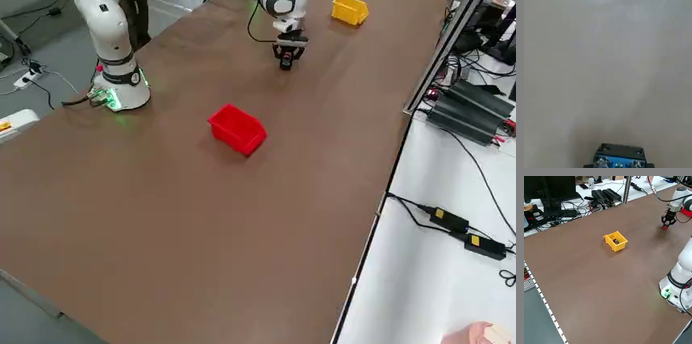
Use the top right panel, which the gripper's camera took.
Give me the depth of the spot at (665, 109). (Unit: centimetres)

15.8

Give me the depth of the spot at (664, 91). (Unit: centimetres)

15.8

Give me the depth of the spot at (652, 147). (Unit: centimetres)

15.9

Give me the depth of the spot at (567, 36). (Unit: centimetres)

16.4

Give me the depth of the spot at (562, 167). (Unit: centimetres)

16.5

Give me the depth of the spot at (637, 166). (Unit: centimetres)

12.7

